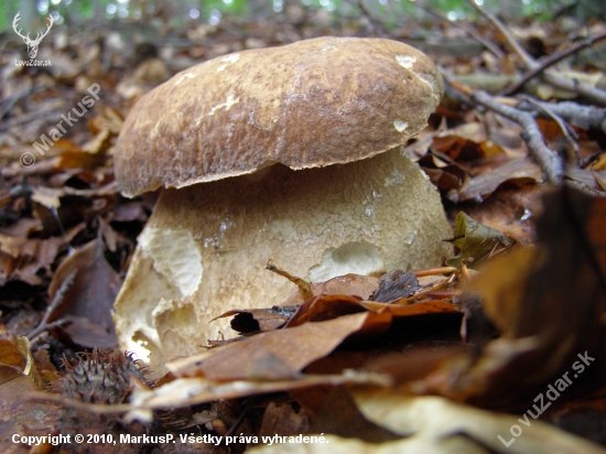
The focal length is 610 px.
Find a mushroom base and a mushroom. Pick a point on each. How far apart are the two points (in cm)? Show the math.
Mushroom base: pixel (260, 228), depth ≈ 20.1 cm
Mushroom: pixel (273, 183), depth ≈ 20.0 cm
Offset across the image ≈ 1.6 cm
Depth offset = 20.1 − 20.0 = 0.1 cm
Total distance = √(offset across the image² + depth offset²) = √(1.6² + 0.1²) = 1.6 cm
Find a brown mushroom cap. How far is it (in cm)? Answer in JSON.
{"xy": [278, 112], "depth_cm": 17.3}
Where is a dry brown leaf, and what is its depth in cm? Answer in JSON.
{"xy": [231, 388], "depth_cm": 11.7}
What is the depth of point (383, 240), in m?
0.197
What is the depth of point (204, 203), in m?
0.212
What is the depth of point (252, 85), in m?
0.178
